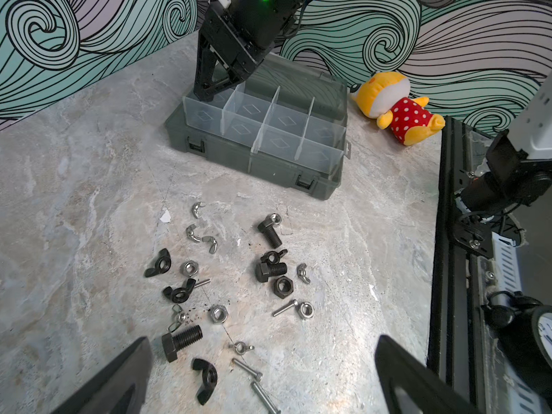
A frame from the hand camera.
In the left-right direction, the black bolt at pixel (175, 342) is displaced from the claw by 9.6 centimeters left.
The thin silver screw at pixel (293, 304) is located 22.0 centimeters from the end effector's fingertips.
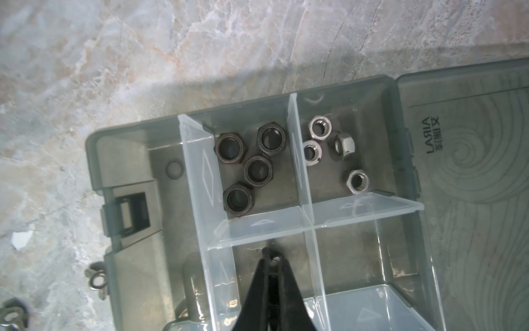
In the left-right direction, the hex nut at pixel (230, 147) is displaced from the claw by 3.1 centimeters left.
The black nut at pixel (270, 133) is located 9.3 centimeters from the end effector's fingertips.
